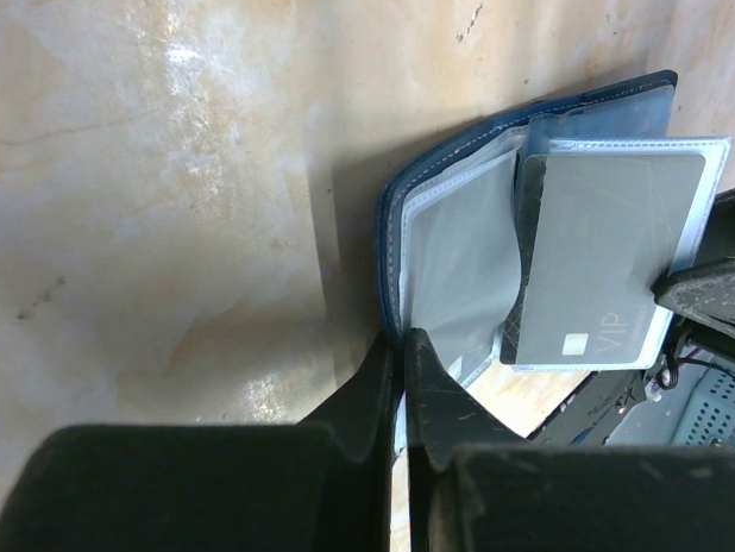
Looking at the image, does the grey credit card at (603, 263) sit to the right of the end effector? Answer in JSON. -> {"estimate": true}
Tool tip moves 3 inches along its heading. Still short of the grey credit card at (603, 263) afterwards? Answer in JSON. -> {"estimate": false}
